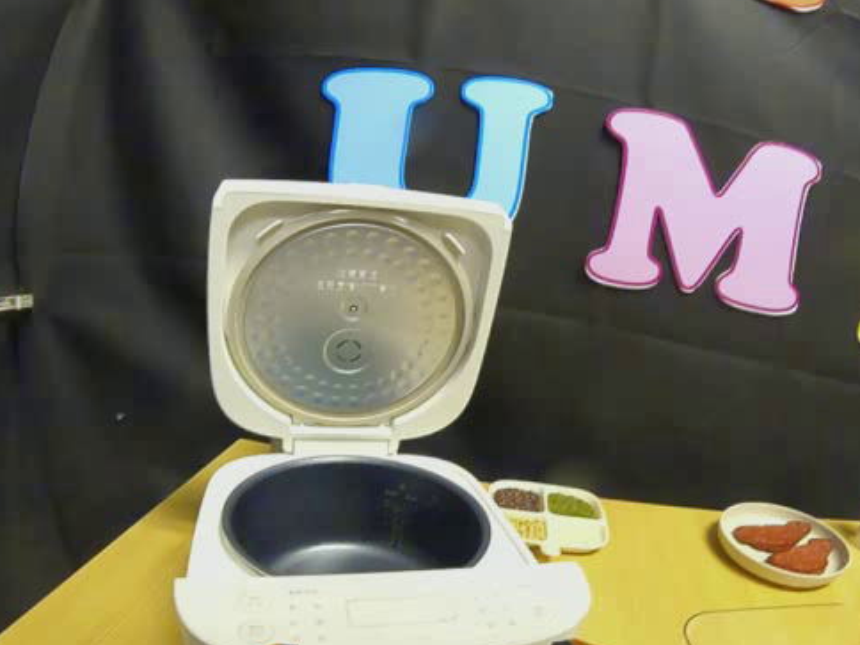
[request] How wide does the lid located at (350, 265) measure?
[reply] 227 mm
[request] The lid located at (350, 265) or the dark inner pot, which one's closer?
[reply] the lid
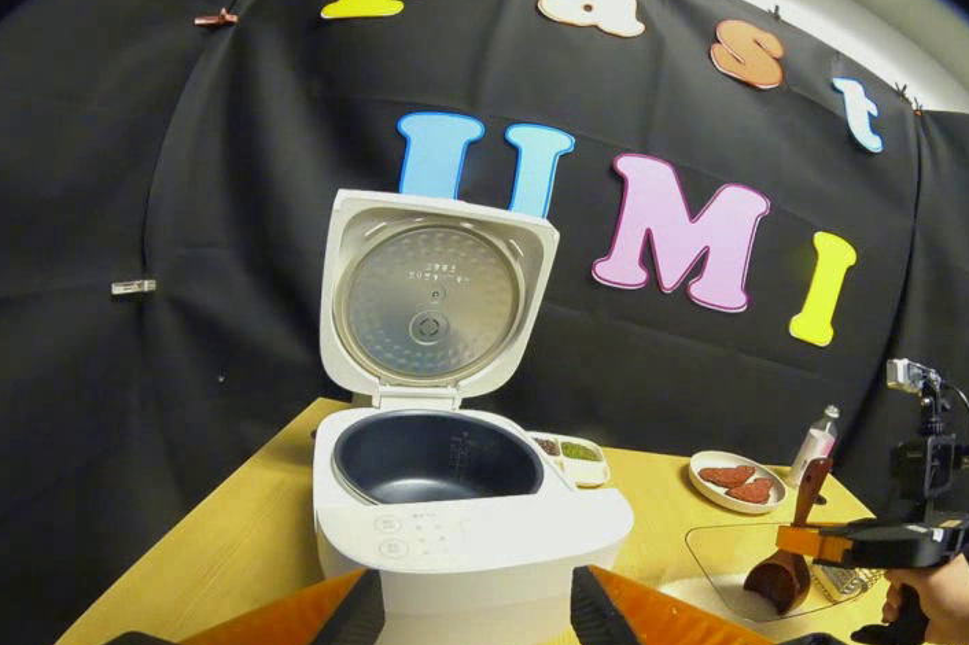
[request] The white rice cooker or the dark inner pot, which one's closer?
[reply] the white rice cooker
